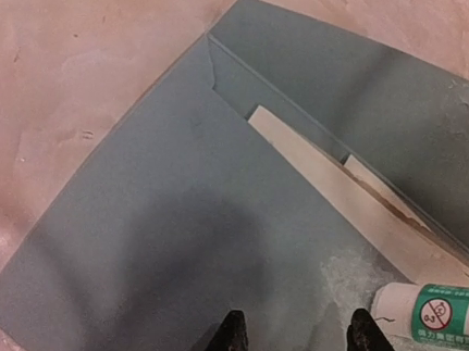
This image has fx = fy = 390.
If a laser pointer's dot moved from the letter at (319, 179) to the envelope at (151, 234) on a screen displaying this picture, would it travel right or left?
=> left
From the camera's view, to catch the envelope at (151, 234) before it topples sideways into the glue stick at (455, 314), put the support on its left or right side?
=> right
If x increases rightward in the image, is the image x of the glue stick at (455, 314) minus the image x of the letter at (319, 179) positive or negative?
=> positive
